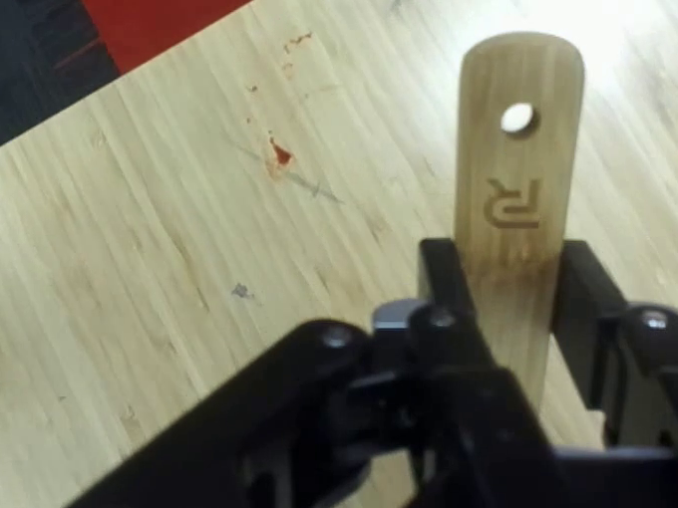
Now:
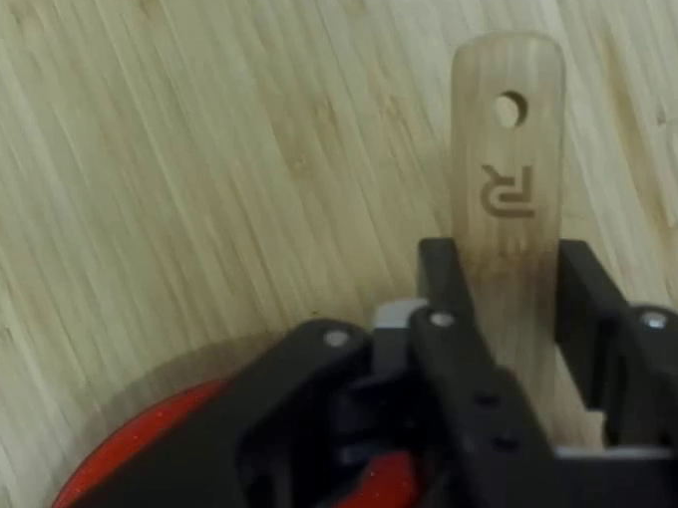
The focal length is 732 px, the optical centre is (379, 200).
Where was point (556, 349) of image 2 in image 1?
moved
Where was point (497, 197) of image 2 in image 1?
moved
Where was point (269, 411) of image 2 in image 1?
on the gripper
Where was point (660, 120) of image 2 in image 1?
out of view
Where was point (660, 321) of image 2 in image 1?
on the gripper
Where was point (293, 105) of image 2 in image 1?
hidden
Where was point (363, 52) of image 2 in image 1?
hidden
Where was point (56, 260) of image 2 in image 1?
out of view
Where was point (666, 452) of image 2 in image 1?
on the gripper
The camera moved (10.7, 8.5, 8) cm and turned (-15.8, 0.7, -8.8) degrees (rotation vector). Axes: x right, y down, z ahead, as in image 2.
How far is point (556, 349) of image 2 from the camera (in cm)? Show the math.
Match in image 1: it moved, so can't triangulate
Depth: about 17.1 cm
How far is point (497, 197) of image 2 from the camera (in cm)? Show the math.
Match in image 1: it moved, so can't triangulate
Depth: about 16.0 cm
